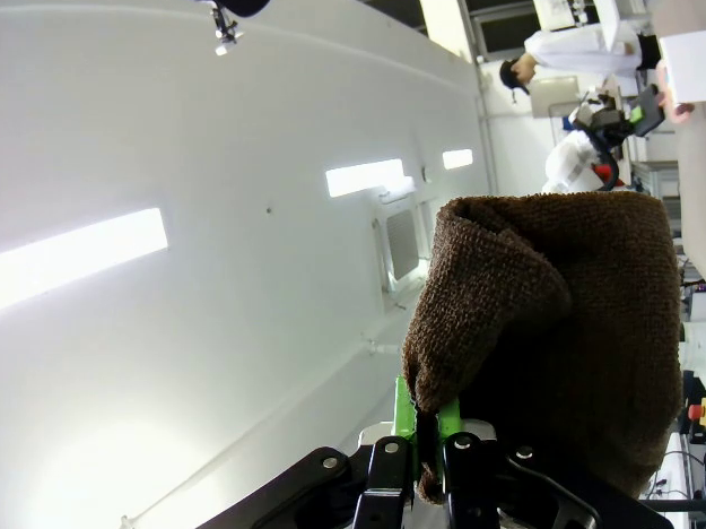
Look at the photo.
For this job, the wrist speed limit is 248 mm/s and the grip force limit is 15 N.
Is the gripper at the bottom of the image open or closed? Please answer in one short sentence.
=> The gripper is closed.
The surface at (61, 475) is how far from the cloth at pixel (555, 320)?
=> roughly 1.73 meters
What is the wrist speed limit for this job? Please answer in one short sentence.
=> The wrist speed limit is 248 mm/s.
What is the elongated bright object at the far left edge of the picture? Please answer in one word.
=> Light
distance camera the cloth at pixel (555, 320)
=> roughly 0.11 meters
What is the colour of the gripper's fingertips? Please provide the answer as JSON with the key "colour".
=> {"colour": "green"}
